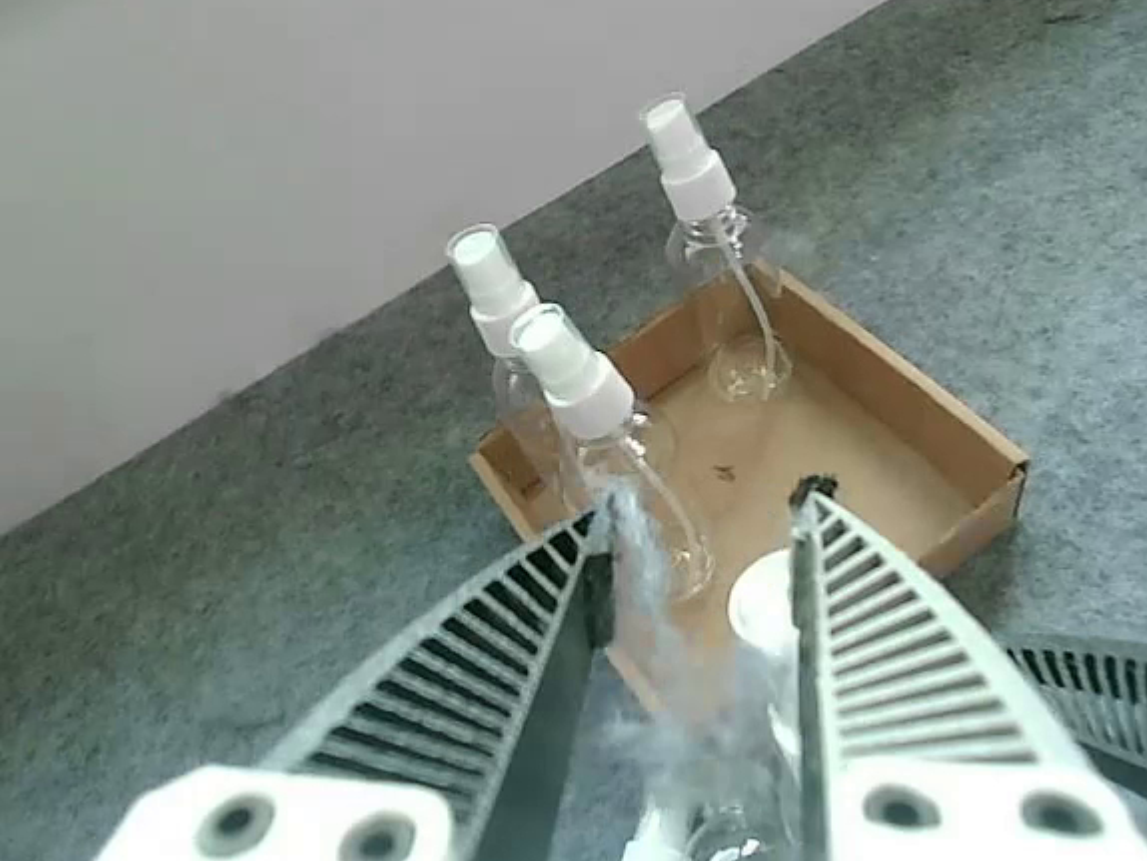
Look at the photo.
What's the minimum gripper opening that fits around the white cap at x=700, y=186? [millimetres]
18 millimetres

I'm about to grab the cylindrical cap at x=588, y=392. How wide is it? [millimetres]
20 millimetres

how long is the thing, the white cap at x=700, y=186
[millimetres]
43 millimetres

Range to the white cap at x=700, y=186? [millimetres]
313 millimetres

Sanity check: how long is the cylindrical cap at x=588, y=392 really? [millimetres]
45 millimetres

